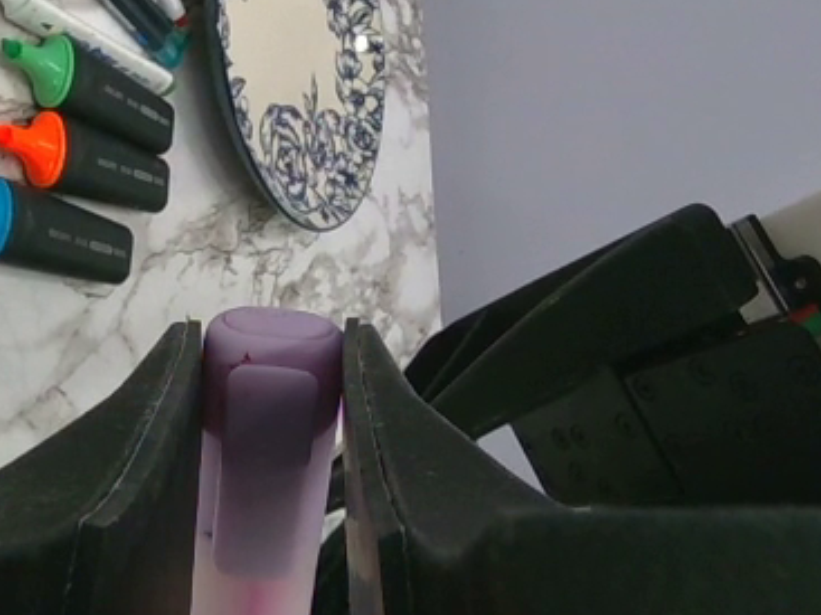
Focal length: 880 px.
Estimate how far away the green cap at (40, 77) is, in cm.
29.8
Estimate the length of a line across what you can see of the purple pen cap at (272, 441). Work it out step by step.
True span ≈ 4.7 cm
Endpoints: (272, 309), (272, 575)
Apparent span = 575 − 309 = 266 px
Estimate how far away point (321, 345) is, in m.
0.14
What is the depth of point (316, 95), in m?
0.51
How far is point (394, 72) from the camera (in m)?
0.67
